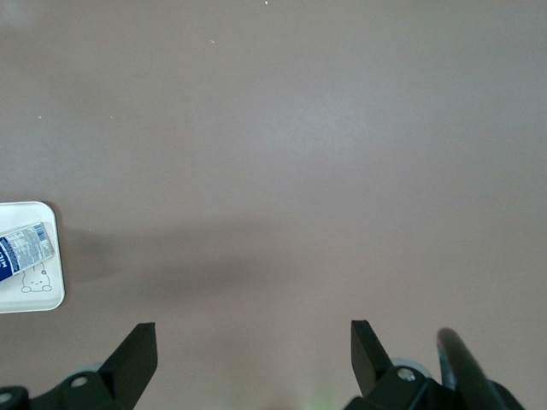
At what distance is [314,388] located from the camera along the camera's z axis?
2.291ft

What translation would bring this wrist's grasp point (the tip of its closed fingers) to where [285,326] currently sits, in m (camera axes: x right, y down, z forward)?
(0.032, 0.189, 0.517)

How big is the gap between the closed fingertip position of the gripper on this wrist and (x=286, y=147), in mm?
507

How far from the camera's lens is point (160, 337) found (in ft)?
2.228

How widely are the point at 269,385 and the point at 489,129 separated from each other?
2.249ft

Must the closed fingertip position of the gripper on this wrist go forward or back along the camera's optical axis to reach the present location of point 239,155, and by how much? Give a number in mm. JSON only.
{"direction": "forward", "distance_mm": 476}

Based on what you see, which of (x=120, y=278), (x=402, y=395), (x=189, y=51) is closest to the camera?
(x=402, y=395)

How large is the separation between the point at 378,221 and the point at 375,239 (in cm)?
3.7

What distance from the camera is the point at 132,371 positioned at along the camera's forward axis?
0.406 ft

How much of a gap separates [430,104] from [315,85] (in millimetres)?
225

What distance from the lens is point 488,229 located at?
2.179ft

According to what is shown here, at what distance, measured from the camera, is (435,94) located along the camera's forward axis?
0.632 metres

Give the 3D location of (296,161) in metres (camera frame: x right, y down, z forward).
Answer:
(0.040, -0.088, 0.643)

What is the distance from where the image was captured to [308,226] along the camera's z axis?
658 millimetres

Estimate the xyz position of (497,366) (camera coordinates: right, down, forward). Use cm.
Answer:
(47.2, 34.1, 69.9)

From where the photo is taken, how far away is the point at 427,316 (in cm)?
68.3

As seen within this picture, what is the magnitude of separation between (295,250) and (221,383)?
324mm

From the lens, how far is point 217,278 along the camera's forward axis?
0.667 m

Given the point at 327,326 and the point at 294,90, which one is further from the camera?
the point at 327,326

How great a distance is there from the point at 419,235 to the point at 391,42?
14.87 inches

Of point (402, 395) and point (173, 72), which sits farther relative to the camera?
point (173, 72)

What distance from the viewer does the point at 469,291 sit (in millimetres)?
679

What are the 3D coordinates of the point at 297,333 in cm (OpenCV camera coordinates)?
(4.4, 26.4, 68.3)

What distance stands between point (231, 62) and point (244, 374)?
62.9cm

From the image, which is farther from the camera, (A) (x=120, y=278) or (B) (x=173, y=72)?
(A) (x=120, y=278)

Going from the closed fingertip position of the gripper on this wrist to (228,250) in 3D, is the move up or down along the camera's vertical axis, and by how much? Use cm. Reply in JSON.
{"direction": "down", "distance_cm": 2.9}

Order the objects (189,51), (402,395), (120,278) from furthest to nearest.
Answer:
(120,278), (189,51), (402,395)
